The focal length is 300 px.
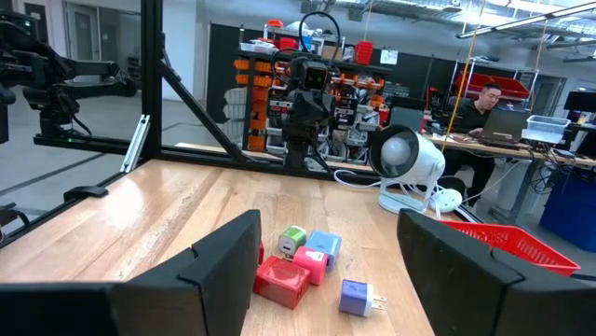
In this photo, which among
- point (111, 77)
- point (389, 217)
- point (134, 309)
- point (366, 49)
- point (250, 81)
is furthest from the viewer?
point (250, 81)

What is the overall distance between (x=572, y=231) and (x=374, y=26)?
340.2 centimetres

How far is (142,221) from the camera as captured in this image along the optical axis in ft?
1.498

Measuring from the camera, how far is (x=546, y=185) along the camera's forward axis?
257.7 cm

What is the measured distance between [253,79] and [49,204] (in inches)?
90.62

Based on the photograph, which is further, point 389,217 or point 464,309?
point 389,217

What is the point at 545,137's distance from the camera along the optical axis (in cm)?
230.4

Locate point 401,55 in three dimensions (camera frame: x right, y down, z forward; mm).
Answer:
(1419, -1563, 4157)

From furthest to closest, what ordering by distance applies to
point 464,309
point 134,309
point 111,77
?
point 111,77, point 464,309, point 134,309

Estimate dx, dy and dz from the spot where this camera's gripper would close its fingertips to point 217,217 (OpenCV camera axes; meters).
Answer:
(-0.148, 0.062, 0.392)

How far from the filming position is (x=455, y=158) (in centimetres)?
302.0

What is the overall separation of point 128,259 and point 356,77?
2.088m

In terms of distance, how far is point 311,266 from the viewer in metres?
0.360

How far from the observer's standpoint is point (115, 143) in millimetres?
750

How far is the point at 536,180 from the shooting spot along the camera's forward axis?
254.7cm

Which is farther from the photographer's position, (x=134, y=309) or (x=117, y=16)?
(x=117, y=16)

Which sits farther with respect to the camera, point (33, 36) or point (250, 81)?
point (250, 81)

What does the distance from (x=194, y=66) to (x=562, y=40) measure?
18.472ft

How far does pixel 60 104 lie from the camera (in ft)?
2.314

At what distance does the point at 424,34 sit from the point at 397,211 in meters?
4.531

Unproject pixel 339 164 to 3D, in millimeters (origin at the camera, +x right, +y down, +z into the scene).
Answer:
(112, -10, 851)

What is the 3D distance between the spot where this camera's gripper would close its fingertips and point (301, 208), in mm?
473

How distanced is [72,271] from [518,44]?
5.950m

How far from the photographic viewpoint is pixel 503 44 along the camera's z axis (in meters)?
4.598

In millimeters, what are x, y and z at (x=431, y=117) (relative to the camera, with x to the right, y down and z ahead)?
(1215, -471, 2758)

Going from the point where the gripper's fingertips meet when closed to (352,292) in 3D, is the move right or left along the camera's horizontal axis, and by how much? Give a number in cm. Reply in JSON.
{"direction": "right", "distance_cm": 4.7}

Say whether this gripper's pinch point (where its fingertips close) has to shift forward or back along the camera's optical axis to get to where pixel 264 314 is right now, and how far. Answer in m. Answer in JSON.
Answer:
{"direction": "forward", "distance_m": 0.205}
